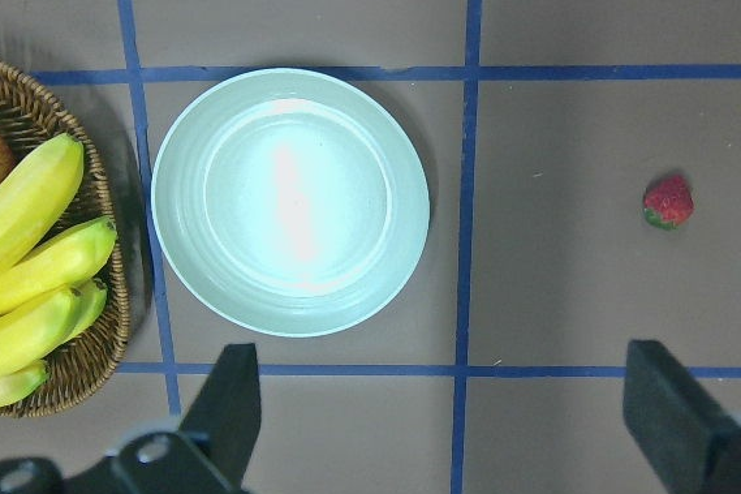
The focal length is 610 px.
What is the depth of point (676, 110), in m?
0.429
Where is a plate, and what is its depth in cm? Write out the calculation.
Position in the image: (292, 202)
Edges: (164, 140), (415, 265)
Apparent size = √((415 - 164)² + (265 - 140)²) = 280 px
Physical size ≈ 19.5 cm
Distance = focal length × physical size / apparent size = 610 × 19.5 / 280 = 42.5 cm
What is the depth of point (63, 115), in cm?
40.2
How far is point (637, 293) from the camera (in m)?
0.470
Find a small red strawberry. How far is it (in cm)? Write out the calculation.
Position in the image: (668, 205)
Edges: (657, 184), (678, 224)
Apparent size = √((678 - 657)² + (224 - 184)²) = 45 px
Physical size ≈ 3.2 cm
Distance = focal length × physical size / apparent size = 610 × 3.2 / 45 = 43.4 cm
